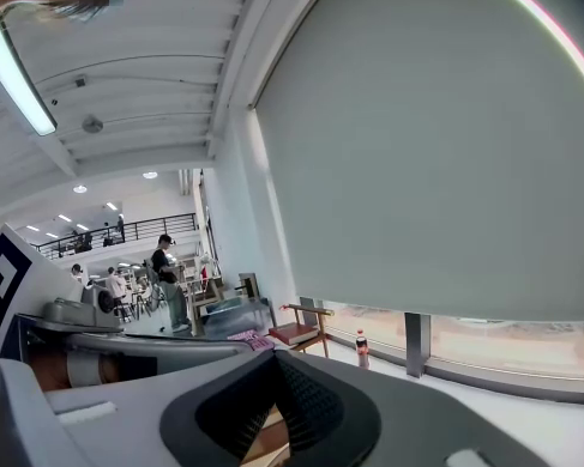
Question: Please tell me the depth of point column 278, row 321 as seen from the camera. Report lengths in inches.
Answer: 52.0 in.

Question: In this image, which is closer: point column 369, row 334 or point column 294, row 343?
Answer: Point column 294, row 343 is closer to the camera.

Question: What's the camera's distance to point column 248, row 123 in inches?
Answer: 62.8 in, roughly.

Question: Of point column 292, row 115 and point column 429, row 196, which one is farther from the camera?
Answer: Point column 292, row 115 is more distant.

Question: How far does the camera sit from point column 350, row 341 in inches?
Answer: The depth is 42.1 in.

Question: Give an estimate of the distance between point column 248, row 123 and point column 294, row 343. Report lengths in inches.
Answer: My estimate is 71.4 in.

